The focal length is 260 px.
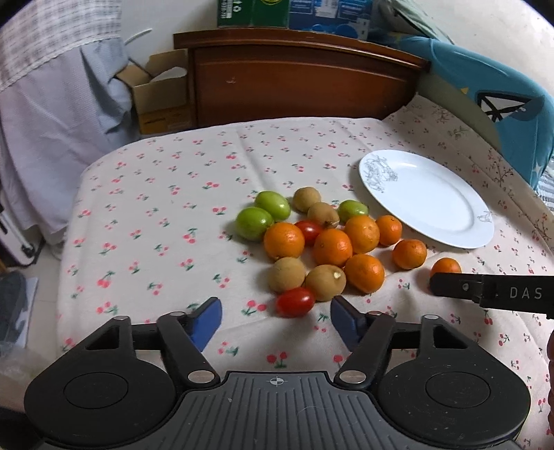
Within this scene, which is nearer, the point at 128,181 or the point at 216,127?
the point at 128,181

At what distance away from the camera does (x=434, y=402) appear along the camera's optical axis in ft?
0.145

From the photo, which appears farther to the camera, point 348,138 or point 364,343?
point 348,138

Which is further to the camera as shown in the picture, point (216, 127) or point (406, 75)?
point (406, 75)

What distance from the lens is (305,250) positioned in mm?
221

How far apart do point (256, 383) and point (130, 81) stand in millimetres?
651

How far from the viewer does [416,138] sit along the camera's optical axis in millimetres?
421

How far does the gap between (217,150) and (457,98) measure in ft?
1.433

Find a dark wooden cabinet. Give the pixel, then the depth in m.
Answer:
(294, 76), 0.393 m

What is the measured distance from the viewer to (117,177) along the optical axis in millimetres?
279

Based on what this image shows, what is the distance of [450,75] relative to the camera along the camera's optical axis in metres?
0.333

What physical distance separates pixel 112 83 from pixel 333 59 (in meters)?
0.453

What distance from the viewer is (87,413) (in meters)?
0.037

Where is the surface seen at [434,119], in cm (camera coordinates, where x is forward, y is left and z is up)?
(39.0, -30.0, 22.9)

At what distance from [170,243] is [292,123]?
298 millimetres

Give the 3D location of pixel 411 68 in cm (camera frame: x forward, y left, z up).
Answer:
(39.5, -27.7, 35.2)

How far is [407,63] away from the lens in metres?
0.373

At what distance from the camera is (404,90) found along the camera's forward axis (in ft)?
1.421

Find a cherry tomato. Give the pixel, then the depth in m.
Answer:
(294, 302), 0.172 m

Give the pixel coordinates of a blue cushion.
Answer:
(502, 104)
